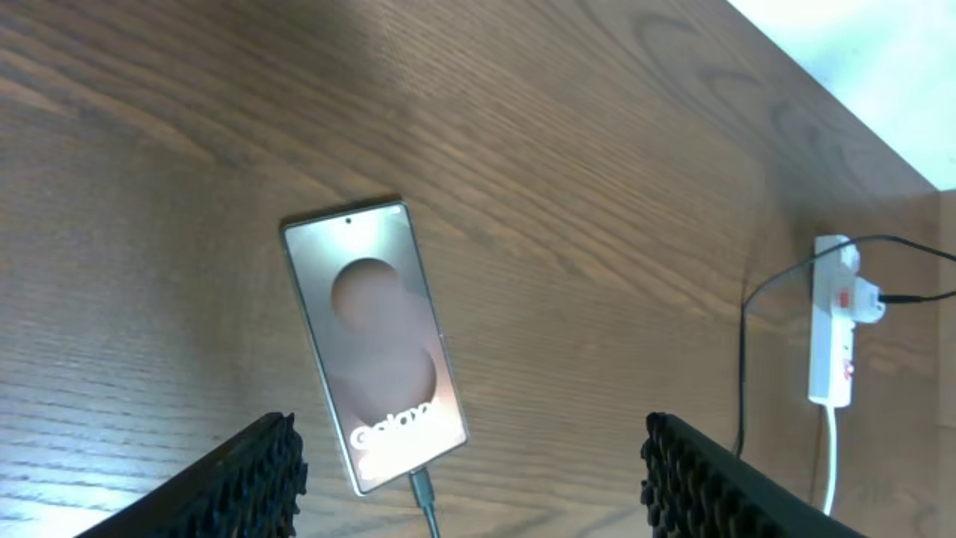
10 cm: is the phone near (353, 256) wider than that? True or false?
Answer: false
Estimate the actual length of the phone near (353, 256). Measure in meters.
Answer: 0.159 m
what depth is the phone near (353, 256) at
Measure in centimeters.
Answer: 28.4 cm
